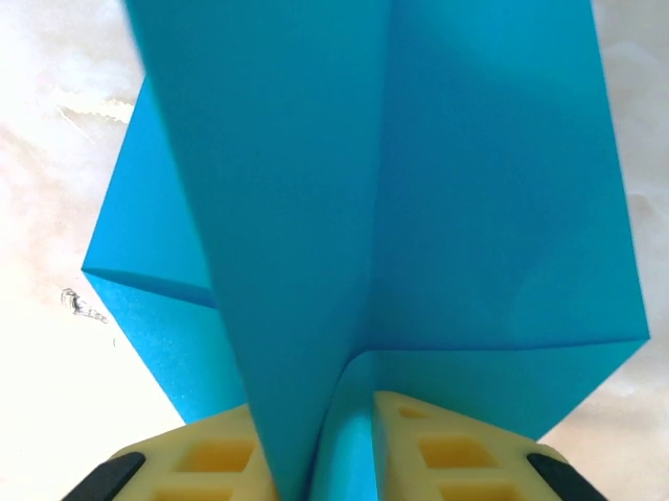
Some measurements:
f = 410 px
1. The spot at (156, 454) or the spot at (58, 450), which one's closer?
spot at (156, 454)
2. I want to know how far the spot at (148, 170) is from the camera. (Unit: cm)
8.5
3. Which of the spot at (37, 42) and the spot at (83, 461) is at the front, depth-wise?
spot at (37, 42)
